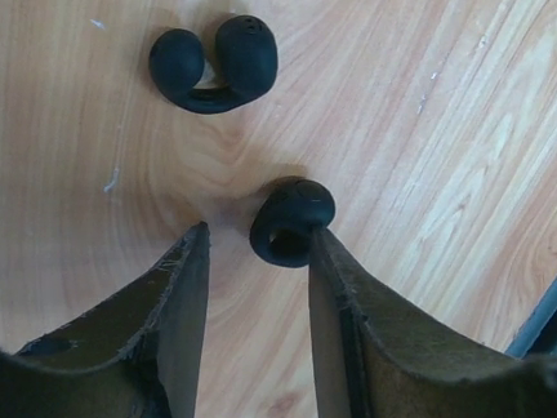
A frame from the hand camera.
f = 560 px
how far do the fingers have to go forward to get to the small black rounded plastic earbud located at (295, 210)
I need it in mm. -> 5 millimeters.
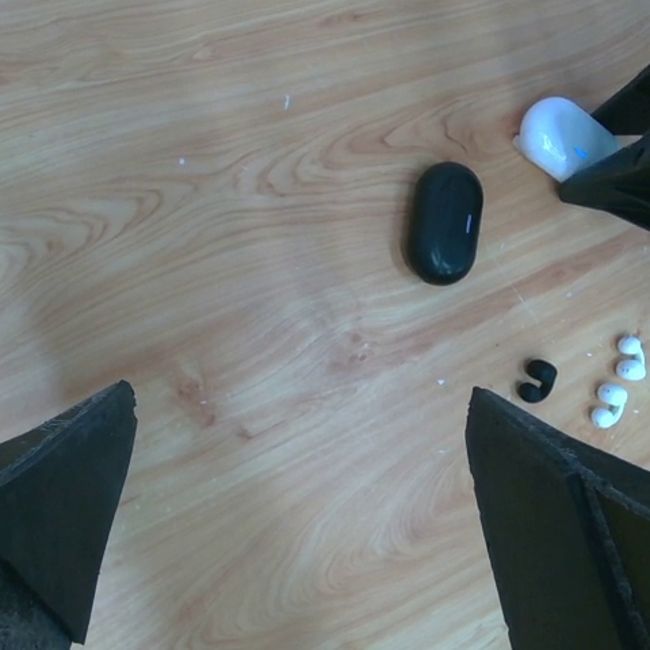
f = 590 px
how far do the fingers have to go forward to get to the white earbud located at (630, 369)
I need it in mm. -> 130 millimeters.
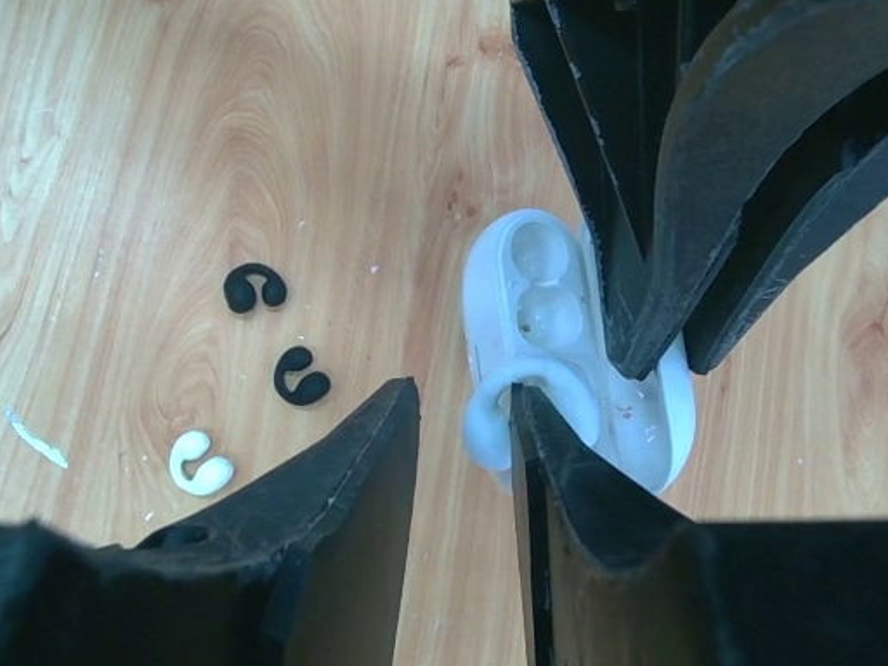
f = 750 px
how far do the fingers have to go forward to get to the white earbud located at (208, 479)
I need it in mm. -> 67 millimeters.
